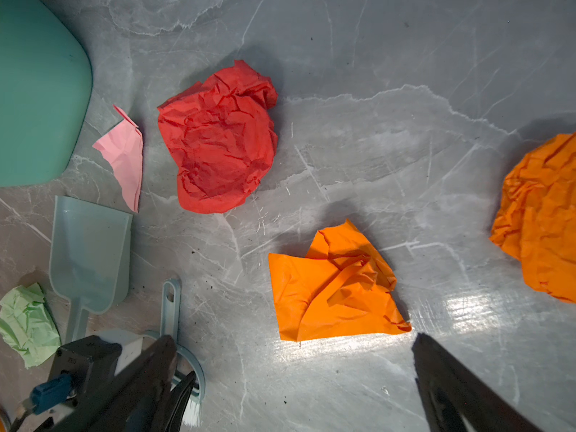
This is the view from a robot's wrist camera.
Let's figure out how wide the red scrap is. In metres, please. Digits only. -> 0.092
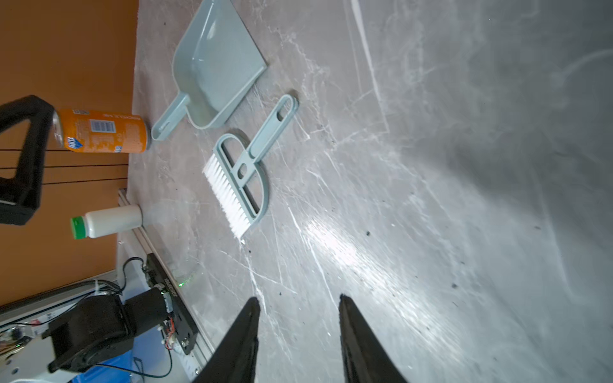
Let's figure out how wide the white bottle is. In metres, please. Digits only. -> 0.049
